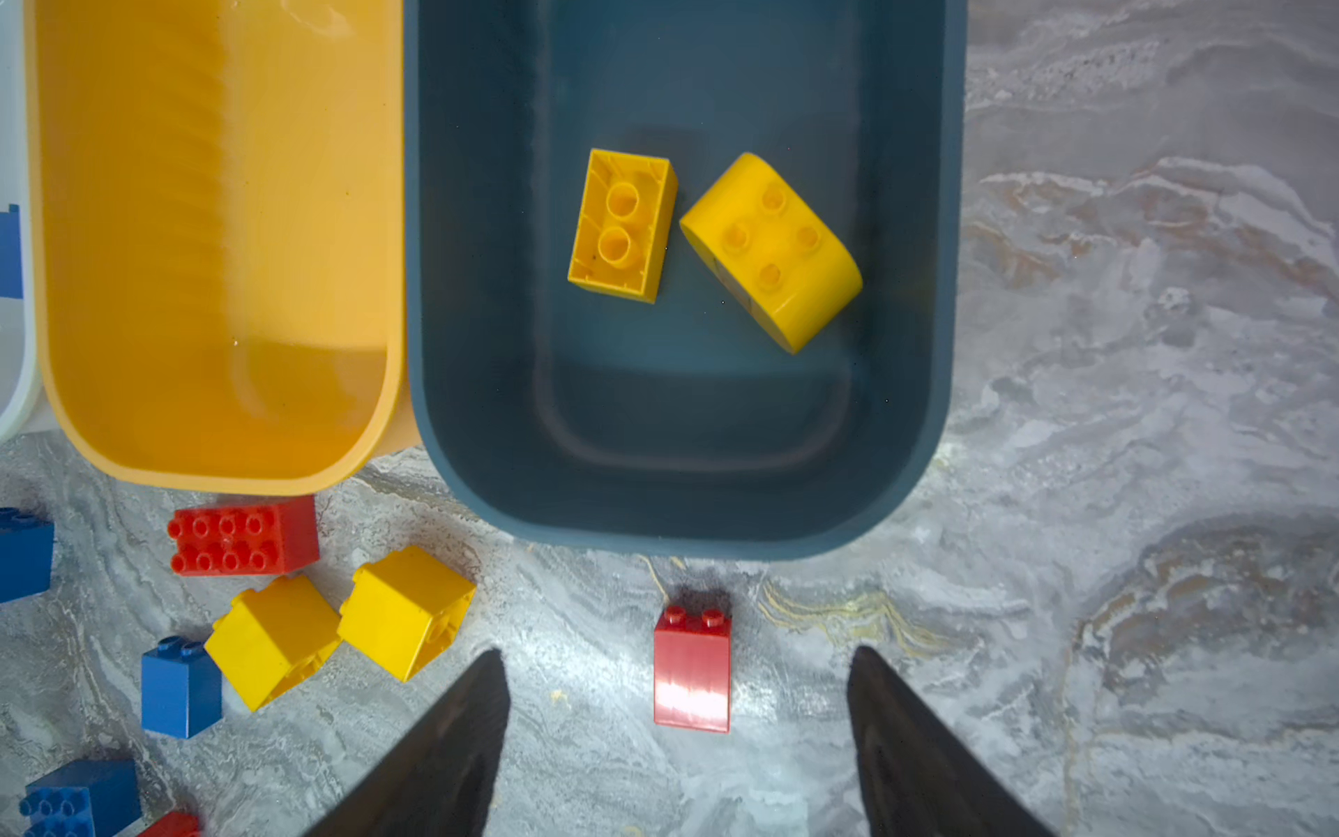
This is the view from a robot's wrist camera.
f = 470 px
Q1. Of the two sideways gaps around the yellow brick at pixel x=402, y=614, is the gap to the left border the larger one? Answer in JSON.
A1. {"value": "no"}

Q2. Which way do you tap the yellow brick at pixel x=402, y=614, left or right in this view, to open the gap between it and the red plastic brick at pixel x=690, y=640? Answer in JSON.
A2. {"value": "left"}

